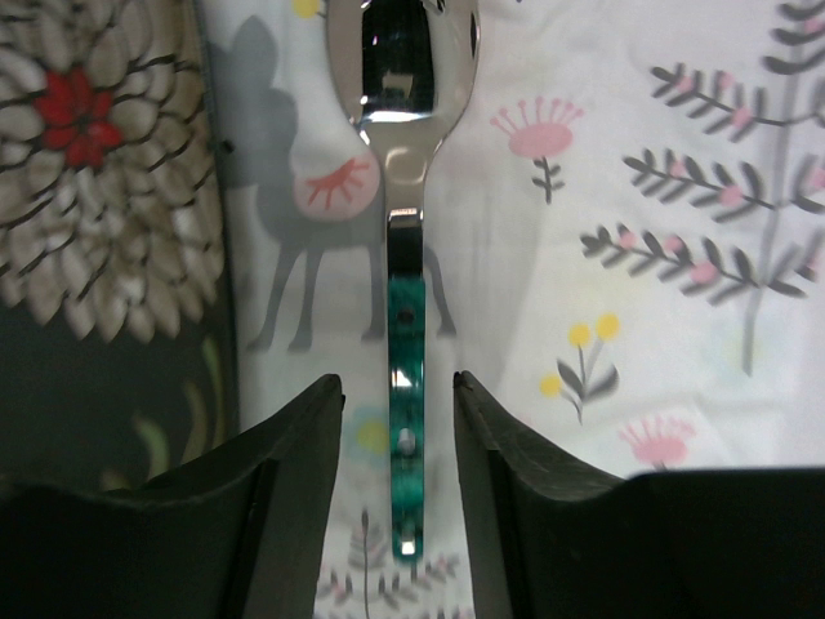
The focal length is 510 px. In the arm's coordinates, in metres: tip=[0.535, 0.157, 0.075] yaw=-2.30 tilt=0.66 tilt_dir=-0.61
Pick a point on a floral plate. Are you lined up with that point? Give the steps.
Floral plate: at (90, 194)
Spot straight below the gripper: (404, 361)
Offset right in the image ≈ -0.099 m
Offset up in the image ≈ 0.055 m
Image right, in the arm's axes = (cos(yaw), sin(yaw)) = (cos(-2.30), sin(-2.30)) = (-0.666, -0.746)
Image up, in the arm's axes = (-sin(yaw), cos(yaw)) = (0.746, -0.666)
Move = offset right · image right + offset up · image up = -0.099 · (-0.666, -0.746) + 0.055 · (0.746, -0.666) = (0.107, 0.037) m
New position = tip + move = (0.535, 0.157) + (0.107, 0.037) = (0.642, 0.194) m
Length of the move = √(0.107² + 0.037²) = 0.113 m
Lined up (within 0.02 m)? 0.113 ≥ 0.02, so no
